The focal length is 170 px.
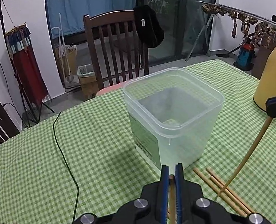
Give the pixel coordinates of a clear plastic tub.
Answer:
(172, 117)

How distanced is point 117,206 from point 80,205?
8.6cm

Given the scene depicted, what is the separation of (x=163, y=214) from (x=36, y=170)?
0.446m

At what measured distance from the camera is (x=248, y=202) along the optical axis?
0.282 meters

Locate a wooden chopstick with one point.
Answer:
(171, 207)

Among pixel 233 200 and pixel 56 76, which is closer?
pixel 233 200

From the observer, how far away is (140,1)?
1794mm

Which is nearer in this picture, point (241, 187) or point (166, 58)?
point (241, 187)

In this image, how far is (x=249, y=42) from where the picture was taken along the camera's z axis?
208.9cm

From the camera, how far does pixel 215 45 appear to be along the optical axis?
2685 mm

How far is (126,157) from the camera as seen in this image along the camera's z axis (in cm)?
41.2

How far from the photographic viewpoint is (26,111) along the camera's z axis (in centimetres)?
158.6

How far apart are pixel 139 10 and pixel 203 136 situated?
37.94 inches

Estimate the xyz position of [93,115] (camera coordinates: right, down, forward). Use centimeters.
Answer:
(-14.4, 0.9, 53.8)

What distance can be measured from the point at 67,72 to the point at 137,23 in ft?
4.776

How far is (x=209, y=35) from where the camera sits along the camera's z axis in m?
2.529

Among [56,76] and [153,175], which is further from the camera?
[56,76]

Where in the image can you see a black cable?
[66, 159]

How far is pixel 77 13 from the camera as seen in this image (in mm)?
2518

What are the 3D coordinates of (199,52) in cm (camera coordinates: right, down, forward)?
(102.0, -104.4, 272.0)
